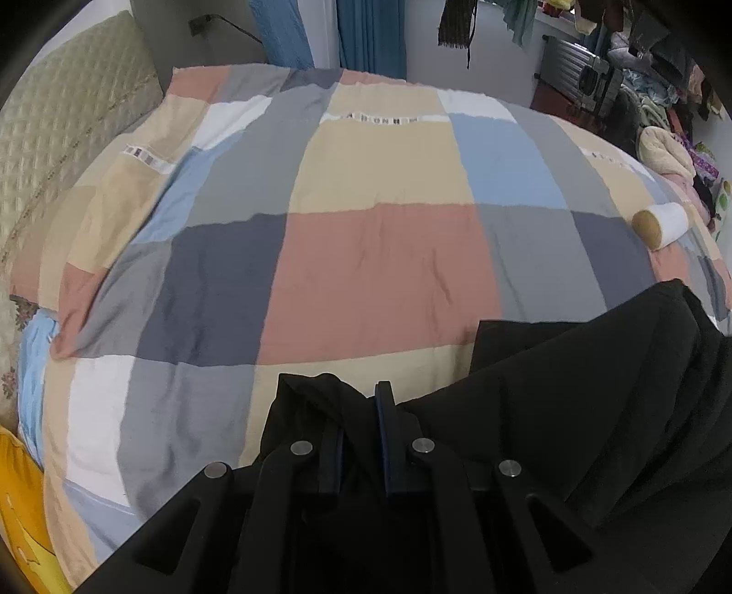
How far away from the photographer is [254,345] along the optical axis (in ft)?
0.83

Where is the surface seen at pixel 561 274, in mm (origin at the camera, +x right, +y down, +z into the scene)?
(246, -56, 282)

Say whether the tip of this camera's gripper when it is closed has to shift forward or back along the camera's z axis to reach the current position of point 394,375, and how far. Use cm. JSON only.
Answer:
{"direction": "forward", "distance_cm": 11.4}

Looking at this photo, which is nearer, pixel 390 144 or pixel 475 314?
pixel 475 314

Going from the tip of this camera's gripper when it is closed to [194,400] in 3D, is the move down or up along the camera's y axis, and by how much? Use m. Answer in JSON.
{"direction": "down", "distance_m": 0.042}

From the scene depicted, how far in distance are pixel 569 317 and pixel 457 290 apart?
143 millimetres

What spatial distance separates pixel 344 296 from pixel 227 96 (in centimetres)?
61.7

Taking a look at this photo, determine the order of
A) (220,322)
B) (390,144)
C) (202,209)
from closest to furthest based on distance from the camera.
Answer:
(220,322) → (202,209) → (390,144)

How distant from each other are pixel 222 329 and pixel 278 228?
13.2 cm

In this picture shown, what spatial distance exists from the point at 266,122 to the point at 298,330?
1.426ft

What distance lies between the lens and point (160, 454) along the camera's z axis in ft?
0.62

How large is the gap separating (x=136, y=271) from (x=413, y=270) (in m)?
0.36

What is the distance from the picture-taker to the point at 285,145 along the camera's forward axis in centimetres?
37.4

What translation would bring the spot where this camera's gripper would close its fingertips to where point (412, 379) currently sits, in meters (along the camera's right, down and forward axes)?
(0.044, 0.018, 0.112)

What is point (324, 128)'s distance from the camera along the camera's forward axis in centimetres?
39.1

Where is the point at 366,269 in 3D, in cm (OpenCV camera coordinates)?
(0.5, -5.2, 28.7)

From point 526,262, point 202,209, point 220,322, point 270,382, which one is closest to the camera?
point 270,382

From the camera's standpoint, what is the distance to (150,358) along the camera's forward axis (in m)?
0.24

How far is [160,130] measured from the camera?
35.3 centimetres

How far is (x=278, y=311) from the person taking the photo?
26.7 cm

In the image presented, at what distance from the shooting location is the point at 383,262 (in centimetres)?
29.1

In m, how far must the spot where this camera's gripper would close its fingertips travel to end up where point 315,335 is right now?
0.14

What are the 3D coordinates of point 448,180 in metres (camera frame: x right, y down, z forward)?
(0.119, -0.193, 0.343)

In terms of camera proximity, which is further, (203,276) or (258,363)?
(203,276)

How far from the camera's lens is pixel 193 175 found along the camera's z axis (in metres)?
0.36

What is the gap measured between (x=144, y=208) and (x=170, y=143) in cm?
16.6

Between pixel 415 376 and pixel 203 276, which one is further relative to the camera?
pixel 203 276
